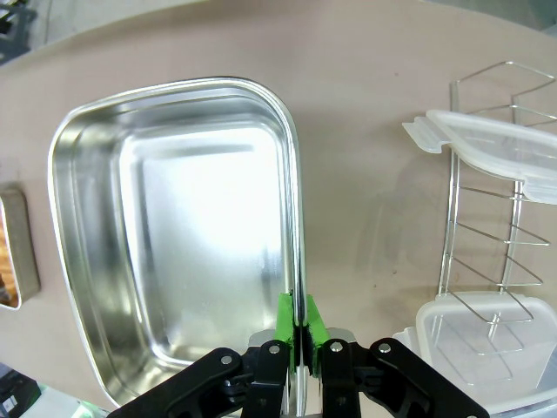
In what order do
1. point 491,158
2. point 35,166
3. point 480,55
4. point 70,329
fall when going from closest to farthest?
point 491,158 < point 480,55 < point 35,166 < point 70,329

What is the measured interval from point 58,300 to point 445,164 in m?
0.550

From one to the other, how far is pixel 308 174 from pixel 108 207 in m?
0.199

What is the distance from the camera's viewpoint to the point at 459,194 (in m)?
0.300

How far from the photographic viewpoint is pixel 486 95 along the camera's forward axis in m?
0.277

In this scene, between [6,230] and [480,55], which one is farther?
[6,230]

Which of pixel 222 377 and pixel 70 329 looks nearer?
pixel 222 377

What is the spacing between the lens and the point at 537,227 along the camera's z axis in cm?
29.2

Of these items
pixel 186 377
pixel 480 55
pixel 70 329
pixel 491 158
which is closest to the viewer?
pixel 186 377

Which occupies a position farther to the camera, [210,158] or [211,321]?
[211,321]

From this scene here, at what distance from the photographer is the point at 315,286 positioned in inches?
13.24

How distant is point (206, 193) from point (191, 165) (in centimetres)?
3.0

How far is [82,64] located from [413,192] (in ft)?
1.421

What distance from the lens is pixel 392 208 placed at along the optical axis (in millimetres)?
312

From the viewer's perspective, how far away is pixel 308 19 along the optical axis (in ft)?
0.942

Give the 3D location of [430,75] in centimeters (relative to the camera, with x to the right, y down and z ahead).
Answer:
(16.0, -14.8, 28.3)

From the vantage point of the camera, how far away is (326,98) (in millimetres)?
301

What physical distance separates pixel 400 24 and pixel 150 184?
308mm

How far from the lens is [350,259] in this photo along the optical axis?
32.7 cm

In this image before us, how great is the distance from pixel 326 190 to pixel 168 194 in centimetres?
15.8

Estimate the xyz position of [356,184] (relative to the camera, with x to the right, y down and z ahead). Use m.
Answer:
(0.079, -0.032, 0.312)

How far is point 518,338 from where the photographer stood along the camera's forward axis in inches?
12.33

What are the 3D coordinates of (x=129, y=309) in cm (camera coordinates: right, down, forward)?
(-15.7, 9.9, 29.8)
